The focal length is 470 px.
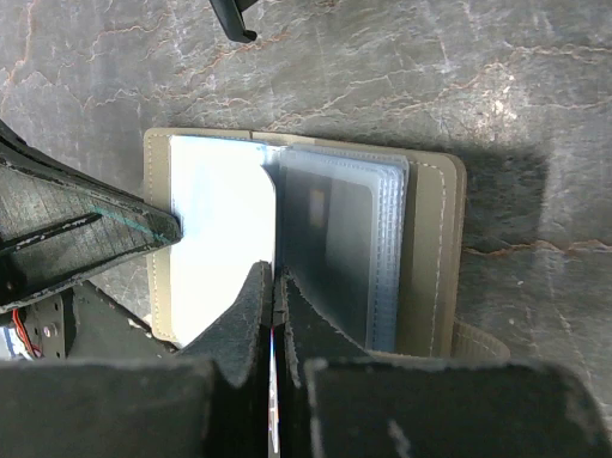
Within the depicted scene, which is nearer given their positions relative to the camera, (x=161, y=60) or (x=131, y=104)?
(x=161, y=60)

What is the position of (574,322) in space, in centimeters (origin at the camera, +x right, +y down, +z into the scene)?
(6.9, 2.4, 12.5)

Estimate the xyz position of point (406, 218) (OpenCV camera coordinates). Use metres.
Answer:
(0.028, -0.003, 0.133)

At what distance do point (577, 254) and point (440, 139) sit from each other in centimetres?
4.7

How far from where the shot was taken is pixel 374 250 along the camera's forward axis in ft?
0.446

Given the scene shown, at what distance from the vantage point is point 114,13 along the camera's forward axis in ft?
0.770

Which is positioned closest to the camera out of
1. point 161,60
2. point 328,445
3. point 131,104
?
point 328,445

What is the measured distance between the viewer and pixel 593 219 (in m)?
0.118

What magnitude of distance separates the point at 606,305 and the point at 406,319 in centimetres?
5.0

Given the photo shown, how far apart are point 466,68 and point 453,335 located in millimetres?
78

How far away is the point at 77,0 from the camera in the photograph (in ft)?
0.840

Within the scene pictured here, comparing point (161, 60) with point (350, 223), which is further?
point (161, 60)

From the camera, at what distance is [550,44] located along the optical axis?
0.384 feet

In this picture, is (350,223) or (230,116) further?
(230,116)

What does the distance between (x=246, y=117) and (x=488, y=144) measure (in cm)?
9.5

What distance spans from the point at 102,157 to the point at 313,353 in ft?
0.756

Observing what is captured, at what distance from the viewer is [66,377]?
0.033 m

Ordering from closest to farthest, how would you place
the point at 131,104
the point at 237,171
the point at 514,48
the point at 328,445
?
the point at 328,445 < the point at 514,48 < the point at 237,171 < the point at 131,104

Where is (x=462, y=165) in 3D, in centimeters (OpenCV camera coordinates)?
(4.2, -1.7, 12.9)

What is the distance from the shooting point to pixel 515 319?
0.135m

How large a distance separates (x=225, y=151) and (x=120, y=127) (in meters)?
0.098

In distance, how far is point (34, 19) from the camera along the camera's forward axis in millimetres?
296

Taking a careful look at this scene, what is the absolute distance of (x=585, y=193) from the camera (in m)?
0.118
